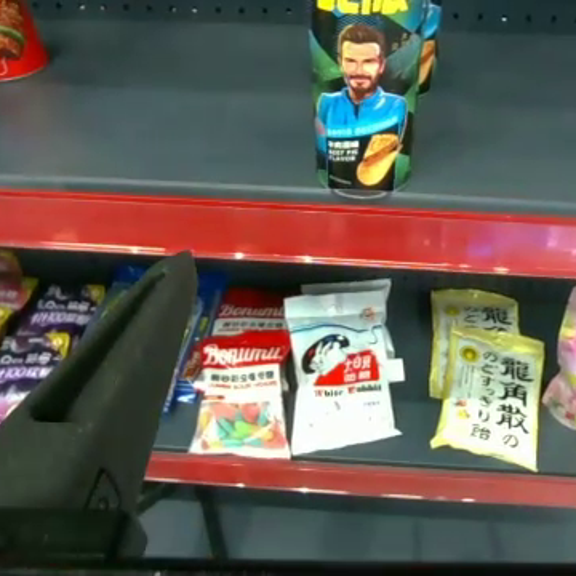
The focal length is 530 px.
> Hauling the red can at x=2, y=31 over to the dark chip can at x=365, y=31, which side of the red can at x=2, y=31 is the leading side, left or right?
(1) right (2) left
1
> A curtain is lowered over the photo from its top edge. Which of the white packet at x=344, y=418 or the dark chip can at x=365, y=31 gets covered first?
(1) the dark chip can (2) the white packet
1
